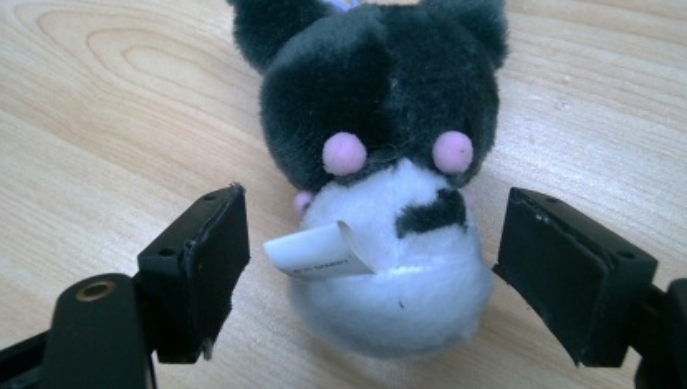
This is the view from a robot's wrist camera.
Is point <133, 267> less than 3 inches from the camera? No
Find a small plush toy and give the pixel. <383, 154>
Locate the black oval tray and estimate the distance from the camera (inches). I can't answer that: there isn't a black oval tray in the photo.
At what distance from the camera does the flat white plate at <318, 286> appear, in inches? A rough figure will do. I can't see the flat white plate here.
